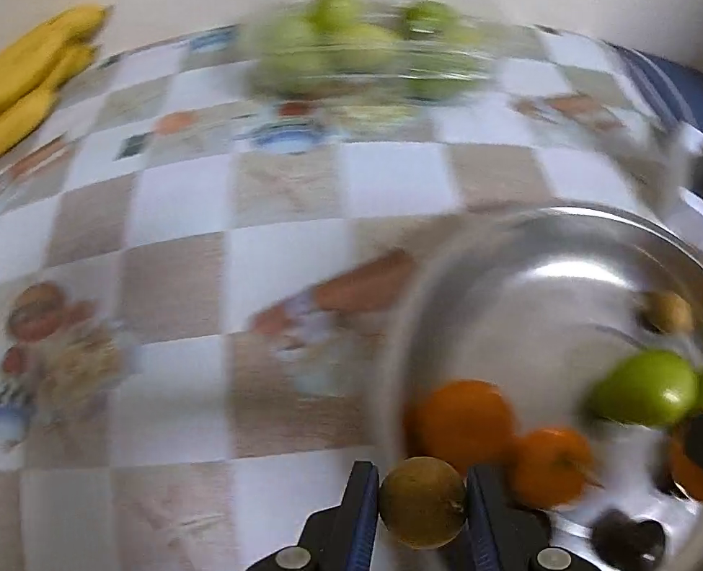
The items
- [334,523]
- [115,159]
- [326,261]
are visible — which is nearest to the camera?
[334,523]

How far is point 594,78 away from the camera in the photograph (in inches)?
13.38

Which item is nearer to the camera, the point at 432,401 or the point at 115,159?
the point at 432,401

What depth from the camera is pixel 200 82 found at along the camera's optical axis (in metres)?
0.32

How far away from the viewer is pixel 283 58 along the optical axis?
0.27 metres

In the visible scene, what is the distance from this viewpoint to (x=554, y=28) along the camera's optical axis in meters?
0.38

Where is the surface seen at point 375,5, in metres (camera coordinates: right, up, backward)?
(0.010, 0.244, -0.327)

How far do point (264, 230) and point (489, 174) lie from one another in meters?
0.14

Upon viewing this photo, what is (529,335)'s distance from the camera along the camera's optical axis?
0.21m

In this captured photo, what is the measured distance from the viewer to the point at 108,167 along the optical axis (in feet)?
0.91

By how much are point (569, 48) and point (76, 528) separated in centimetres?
53.8

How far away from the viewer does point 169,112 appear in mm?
303

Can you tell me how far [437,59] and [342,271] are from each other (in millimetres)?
159

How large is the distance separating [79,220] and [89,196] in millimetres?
20

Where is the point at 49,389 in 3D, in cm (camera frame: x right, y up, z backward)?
(-17.3, -4.9, -20.3)

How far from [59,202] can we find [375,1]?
290mm

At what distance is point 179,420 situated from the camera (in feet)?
0.64

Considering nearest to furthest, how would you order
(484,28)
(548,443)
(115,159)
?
(548,443) → (115,159) → (484,28)

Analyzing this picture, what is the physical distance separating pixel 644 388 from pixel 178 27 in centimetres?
47.9

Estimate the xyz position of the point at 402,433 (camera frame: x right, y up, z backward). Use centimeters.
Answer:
(2.0, -5.8, -16.6)

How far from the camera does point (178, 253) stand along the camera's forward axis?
23.9 cm

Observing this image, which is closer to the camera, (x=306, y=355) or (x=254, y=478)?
(x=254, y=478)

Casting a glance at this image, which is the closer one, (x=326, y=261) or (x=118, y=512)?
(x=118, y=512)
